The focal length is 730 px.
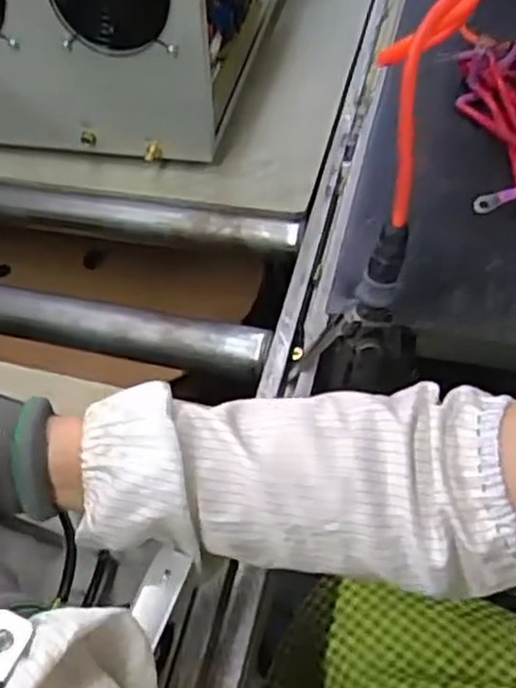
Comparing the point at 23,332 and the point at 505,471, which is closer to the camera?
the point at 505,471

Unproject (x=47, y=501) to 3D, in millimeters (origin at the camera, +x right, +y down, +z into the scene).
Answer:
(-117, 87, 390)

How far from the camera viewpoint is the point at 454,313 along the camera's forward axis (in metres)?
0.61

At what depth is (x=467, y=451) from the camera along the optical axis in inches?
14.89

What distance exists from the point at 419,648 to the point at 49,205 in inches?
20.94

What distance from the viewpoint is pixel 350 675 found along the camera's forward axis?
1.896 feet

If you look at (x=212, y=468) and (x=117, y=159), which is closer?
(x=212, y=468)

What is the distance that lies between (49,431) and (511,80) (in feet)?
2.03

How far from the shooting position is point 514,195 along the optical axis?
2.085 feet

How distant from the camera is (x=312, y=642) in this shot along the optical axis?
641mm

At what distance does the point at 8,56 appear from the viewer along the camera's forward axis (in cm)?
67.4

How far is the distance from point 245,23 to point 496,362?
493mm

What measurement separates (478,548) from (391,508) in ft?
0.14

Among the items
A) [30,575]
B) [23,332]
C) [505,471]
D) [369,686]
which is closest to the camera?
[505,471]

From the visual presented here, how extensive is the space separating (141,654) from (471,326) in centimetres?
37.5

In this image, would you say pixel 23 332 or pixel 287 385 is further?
pixel 23 332

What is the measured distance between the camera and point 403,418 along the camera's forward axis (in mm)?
391

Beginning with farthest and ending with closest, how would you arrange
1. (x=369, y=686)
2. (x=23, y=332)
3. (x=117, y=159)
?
(x=117, y=159)
(x=23, y=332)
(x=369, y=686)

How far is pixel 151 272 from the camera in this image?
0.92m

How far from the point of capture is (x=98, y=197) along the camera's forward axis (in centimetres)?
73.3

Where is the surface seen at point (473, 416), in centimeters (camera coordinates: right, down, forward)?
(10.4, 3.6, 38.7)

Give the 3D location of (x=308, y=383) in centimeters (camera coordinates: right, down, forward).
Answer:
(3.6, 3.1, 58.8)

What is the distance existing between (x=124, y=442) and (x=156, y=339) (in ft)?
0.86
